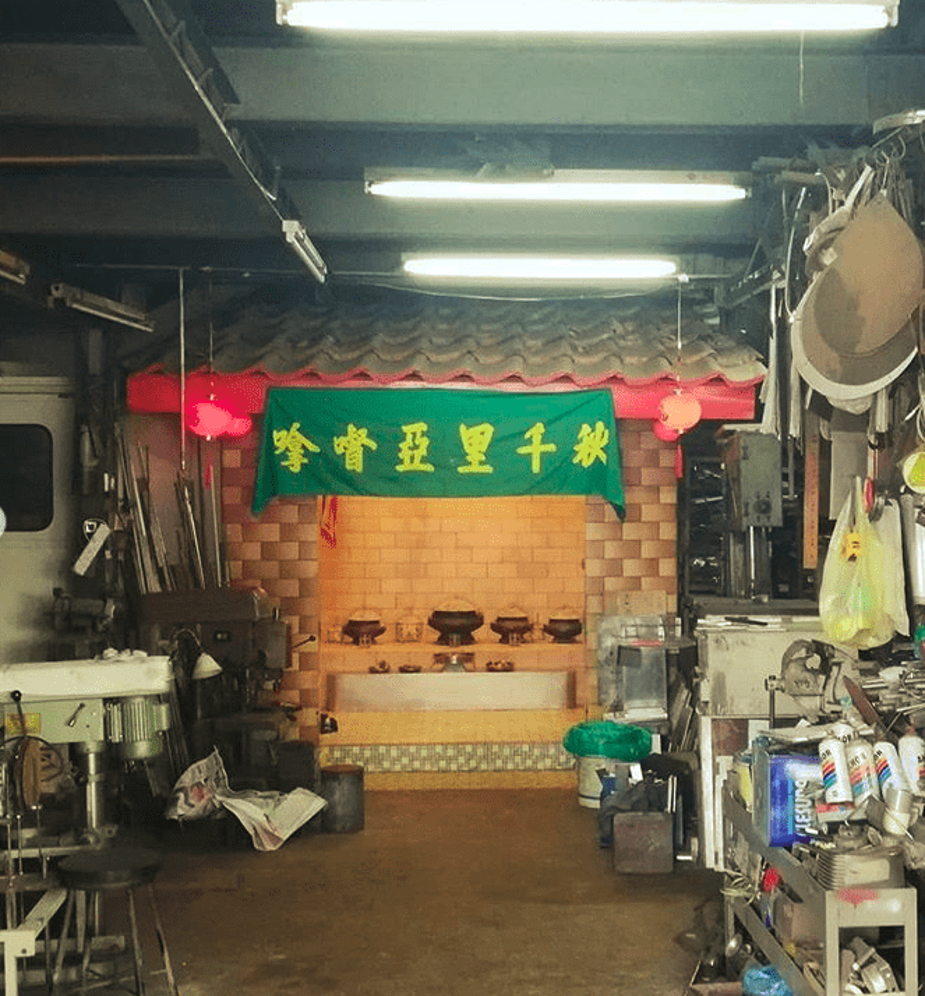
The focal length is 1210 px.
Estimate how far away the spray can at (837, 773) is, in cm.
521.5
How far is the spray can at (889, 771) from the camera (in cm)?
516.4
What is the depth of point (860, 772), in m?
5.191
